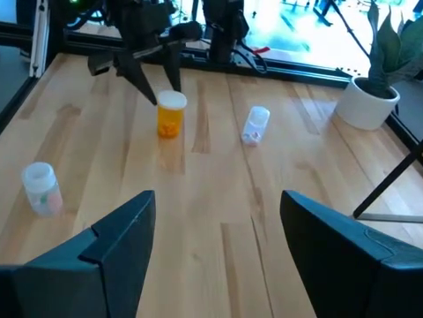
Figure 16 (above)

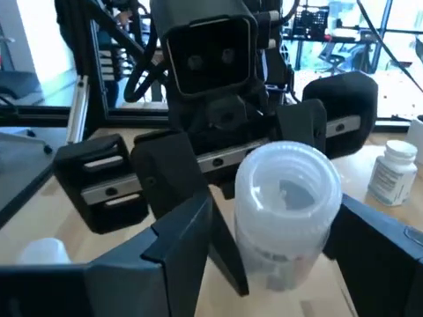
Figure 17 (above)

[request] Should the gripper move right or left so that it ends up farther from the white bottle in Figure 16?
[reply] right
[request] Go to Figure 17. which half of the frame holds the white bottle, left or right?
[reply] right
